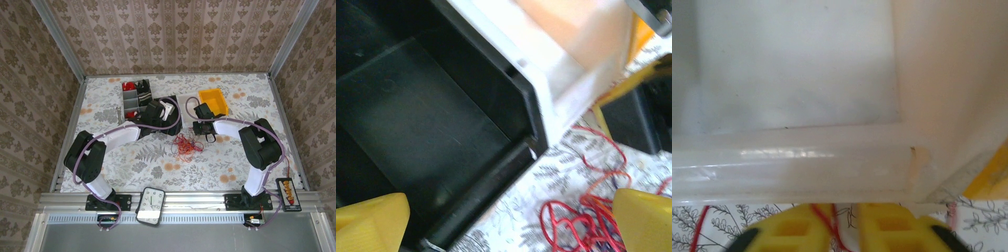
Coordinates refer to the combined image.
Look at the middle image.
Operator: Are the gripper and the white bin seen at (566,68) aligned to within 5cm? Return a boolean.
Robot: false
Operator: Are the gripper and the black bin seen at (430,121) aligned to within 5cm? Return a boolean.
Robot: false
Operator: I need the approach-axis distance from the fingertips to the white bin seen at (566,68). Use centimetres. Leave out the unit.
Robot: 16.2
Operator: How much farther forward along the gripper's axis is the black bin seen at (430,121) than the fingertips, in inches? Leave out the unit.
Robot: 3.8
